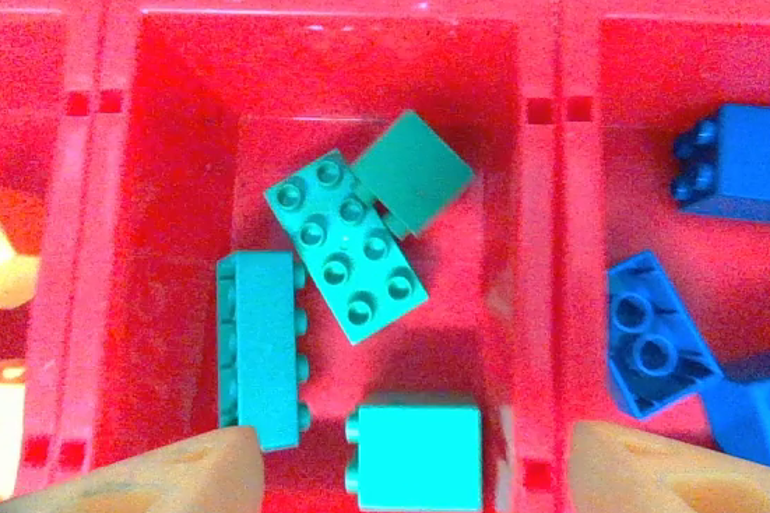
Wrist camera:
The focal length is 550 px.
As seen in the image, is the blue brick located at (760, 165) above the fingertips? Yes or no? Yes.
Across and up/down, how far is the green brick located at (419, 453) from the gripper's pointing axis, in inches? Move the gripper 0.1 in to the right and 2.4 in down.
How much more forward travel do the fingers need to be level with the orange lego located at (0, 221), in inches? I'd say 3.9 in.
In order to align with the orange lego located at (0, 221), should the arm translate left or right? Left, judging by the image.
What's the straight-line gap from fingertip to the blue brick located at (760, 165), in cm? Something like 15.5 cm.
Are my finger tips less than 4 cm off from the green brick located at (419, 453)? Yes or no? no
